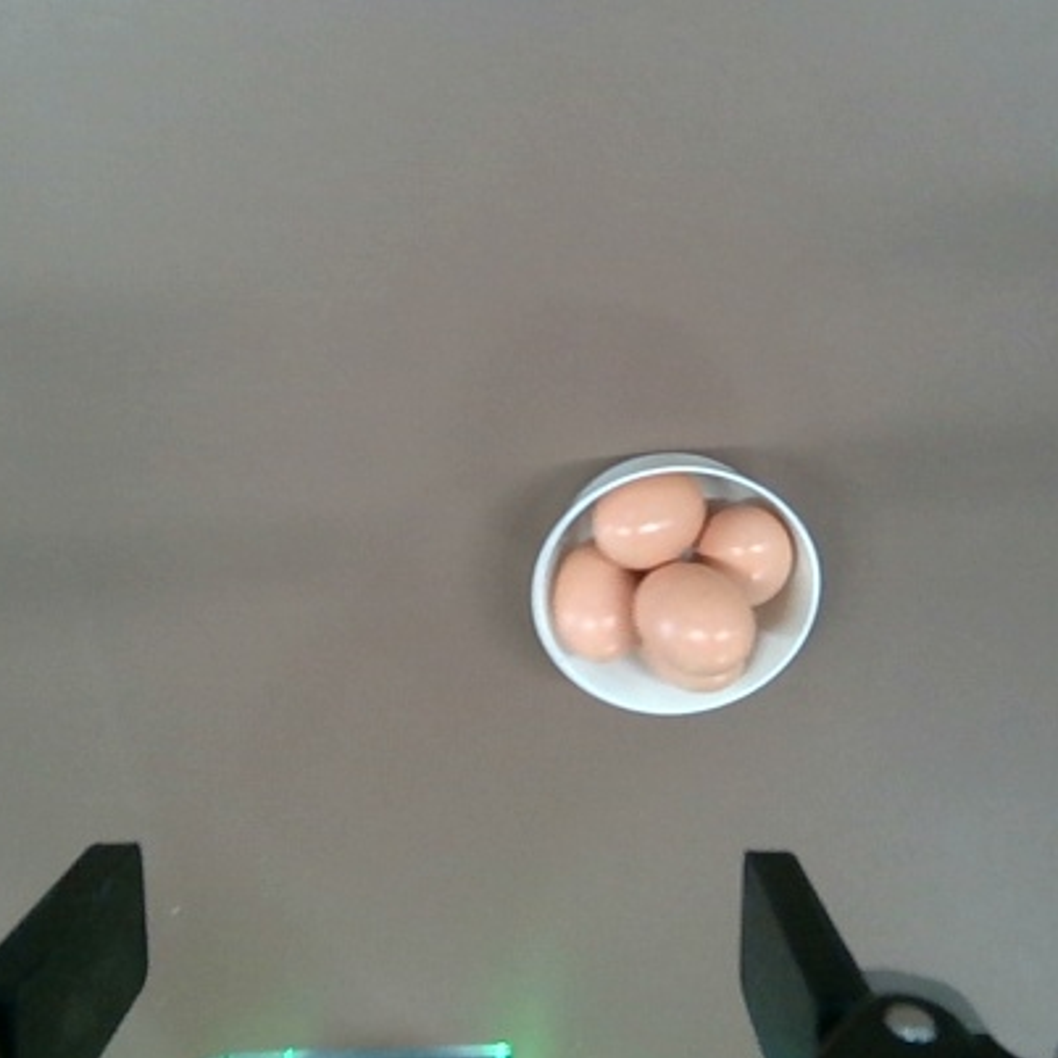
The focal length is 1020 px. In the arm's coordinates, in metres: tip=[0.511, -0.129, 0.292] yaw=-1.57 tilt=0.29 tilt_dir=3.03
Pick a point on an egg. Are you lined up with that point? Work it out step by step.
Egg: pixel (696, 619)
Spot straight below the gripper: (508, 370)
Gap right in the picture ≈ 0.073 m
Gap up in the picture ≈ -0.077 m
Picture right, in the arm's axes = (cos(yaw), sin(yaw)) = (cos(-1.57), sin(-1.57)) = (0.001, -1.000)
Picture up, in the arm's axes = (-sin(yaw), cos(yaw)) = (1.000, 0.001)
Move = gap right × picture right + gap up × picture up = 0.073 × (0.001, -1.000) + (-0.077) × (1.000, 0.001) = (-0.077, -0.073) m
Goal = tip + move = (0.511, -0.129) + (-0.077, -0.073) = (0.434, -0.202) m
Distance to move = √((-0.077)² + (-0.073)²) = 0.106 m
Lined up (within 0.02 m)? 0.106 ≥ 0.02, so no
